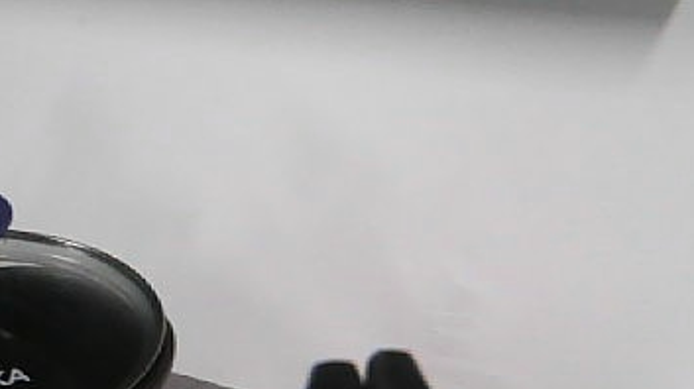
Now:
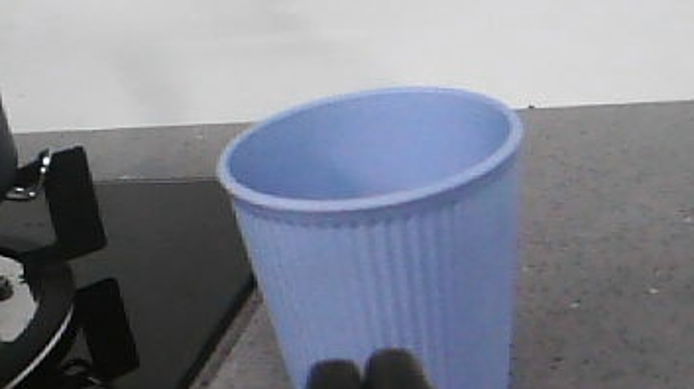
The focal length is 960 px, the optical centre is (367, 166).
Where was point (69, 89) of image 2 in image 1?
[219, 345]
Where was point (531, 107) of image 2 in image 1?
out of view
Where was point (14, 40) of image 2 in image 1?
[180, 286]
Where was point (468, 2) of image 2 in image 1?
[644, 388]
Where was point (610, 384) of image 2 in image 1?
out of view
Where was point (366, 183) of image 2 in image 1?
out of view
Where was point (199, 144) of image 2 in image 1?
out of view
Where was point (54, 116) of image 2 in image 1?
[196, 365]
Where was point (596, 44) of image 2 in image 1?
out of view
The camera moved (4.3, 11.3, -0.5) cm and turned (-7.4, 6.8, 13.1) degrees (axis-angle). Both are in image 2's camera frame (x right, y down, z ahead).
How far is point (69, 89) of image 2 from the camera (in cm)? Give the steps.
Match in image 1: (219, 345)
Lens distortion: small
Without the rotation = (219, 345) rotated by (7.4, -6.8, -13.1) degrees = (135, 264)
Disparity in y = 264 - 89 = 175 px
Pixels from centre = 264 - 166 = 98 px
Depth = (focal length · move down - pixels from centre · move ahead) / disparity = (960 · 11.3 - 98 · (-0.5)) / 175 = (10848 - (-49)) / 175 = 10897 / 175 = 62.3 cm
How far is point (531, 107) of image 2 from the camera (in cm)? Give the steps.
Match in image 1: out of view, so can't triangulate
Depth ≈ 56.1 cm
